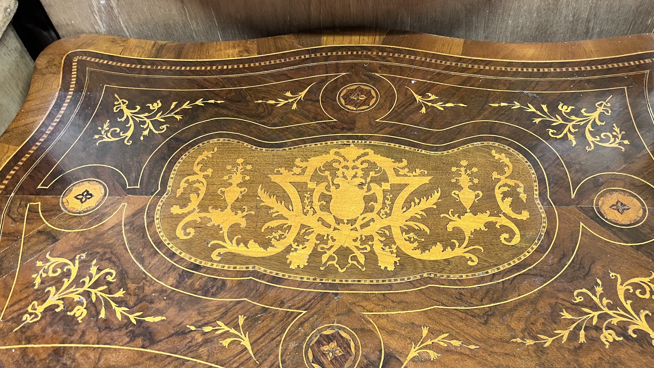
The object referred to as the oval inlaid medallion at 352,212 is roughly 45.0 cm long.
The z-distance from the camera to the oval inlaid medallion at 352,212 is 74.4 cm.
